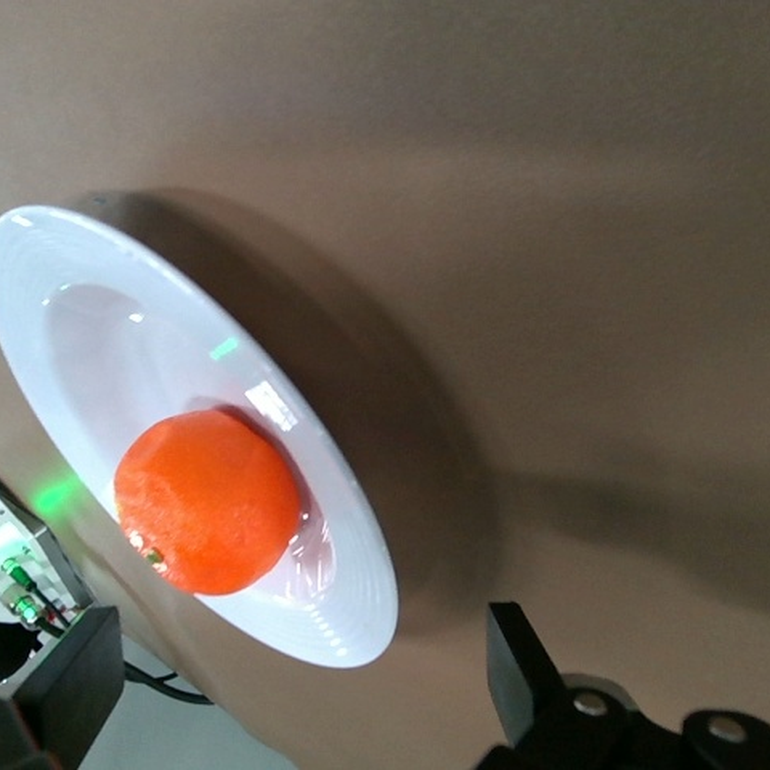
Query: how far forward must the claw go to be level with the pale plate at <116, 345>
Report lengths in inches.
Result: 4.2 inches in the pointing direction.
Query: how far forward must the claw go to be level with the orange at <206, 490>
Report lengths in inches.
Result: 2.3 inches in the pointing direction.
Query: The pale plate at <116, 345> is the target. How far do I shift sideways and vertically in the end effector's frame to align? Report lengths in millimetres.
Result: Move the gripper 86 millimetres to the left and 66 millimetres up.
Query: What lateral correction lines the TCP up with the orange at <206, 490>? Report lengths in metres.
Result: About 0.038 metres to the left, I think.
